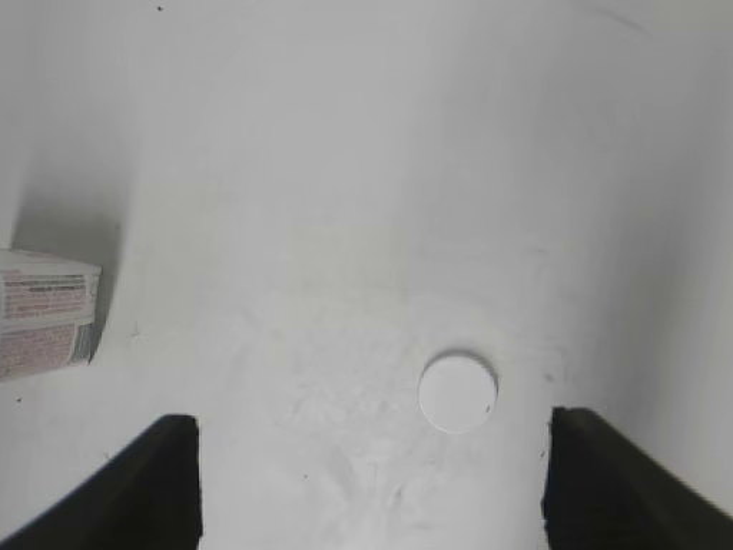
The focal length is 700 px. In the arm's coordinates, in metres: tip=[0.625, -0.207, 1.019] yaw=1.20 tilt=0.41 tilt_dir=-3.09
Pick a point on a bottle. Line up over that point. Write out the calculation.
Bottle: at (3, 314)
Going straight down, the gripper lands at: (448, 342)
Error right in the picture ≈ -0.175 m
Error up in the picture ≈ 0.018 m
Picture right, in the arm's axes = (cos(yaw), sin(yaw)) = (cos(1.20), sin(1.20)) = (0.362, 0.932)
Picture up, in the arm's axes = (-sin(yaw), cos(yaw)) = (-0.932, 0.362)
Move = error right × picture right + error up × picture up = -0.175 × (0.362, 0.932) + 0.018 × (-0.932, 0.362) = (-0.080, -0.157) m
Goal = tip + move = (0.625, -0.207) + (-0.080, -0.157) = (0.545, -0.364) m
Length of the move = √((-0.080)² + (-0.157)²) = 0.176 m
Already lined up (within 0.02 m)? 0.176 ≥ 0.02, so no
